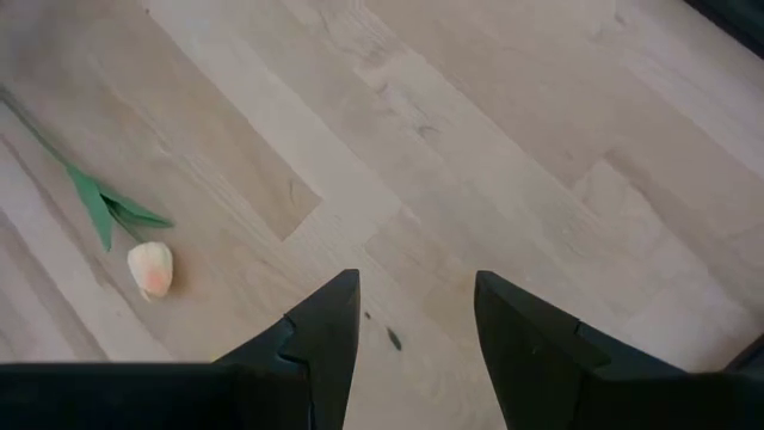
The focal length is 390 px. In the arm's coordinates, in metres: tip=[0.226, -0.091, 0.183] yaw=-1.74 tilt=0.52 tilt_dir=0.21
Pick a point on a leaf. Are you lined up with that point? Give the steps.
Leaf: pixel (86, 184)
Spot straight below the gripper: (448, 270)
Offset right in the image ~ -0.319 m
Offset up in the image ~ 0.073 m
Image right, in the arm's axes = (cos(yaw), sin(yaw)) = (cos(-1.74), sin(-1.74)) = (-0.168, -0.986)
Image up, in the arm's axes = (-sin(yaw), cos(yaw)) = (0.986, -0.168)
Move = offset right * image right + offset up * image up = -0.319 * (-0.168, -0.986) + 0.073 * (0.986, -0.168) = (0.126, 0.302) m
New position = tip + move = (0.226, -0.091) + (0.126, 0.302) = (0.352, 0.211) m
Length of the move = sqrt(0.126**2 + 0.302**2) = 0.327 m
Lined up (within 0.02 m)? 0.327 >= 0.02, so no
